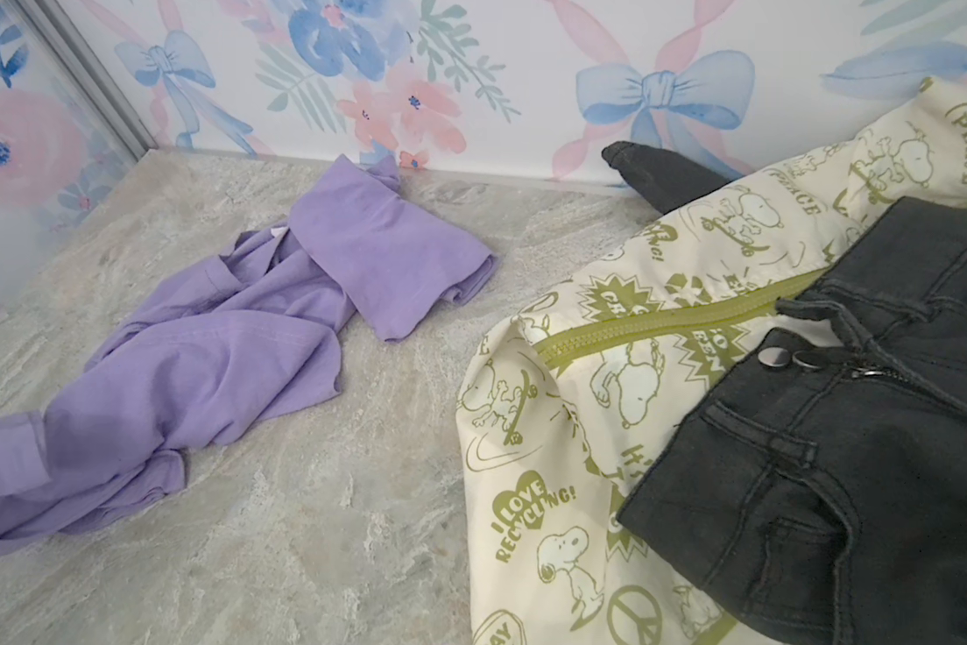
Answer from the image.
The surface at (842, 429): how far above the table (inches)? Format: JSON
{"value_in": 4.3}
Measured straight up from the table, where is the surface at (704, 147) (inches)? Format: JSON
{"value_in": 1.1}
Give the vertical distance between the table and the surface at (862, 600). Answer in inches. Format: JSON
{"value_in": 2.3}
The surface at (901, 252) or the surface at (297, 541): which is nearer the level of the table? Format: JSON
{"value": "surface at (297, 541)"}
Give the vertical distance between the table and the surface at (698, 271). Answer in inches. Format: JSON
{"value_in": 3.1}
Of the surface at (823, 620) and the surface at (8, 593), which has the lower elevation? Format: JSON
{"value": "surface at (8, 593)"}
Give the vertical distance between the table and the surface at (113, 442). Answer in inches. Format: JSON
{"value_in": 1.8}
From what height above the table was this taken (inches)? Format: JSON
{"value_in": 14.5}
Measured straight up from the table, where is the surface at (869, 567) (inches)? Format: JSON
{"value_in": 2.5}
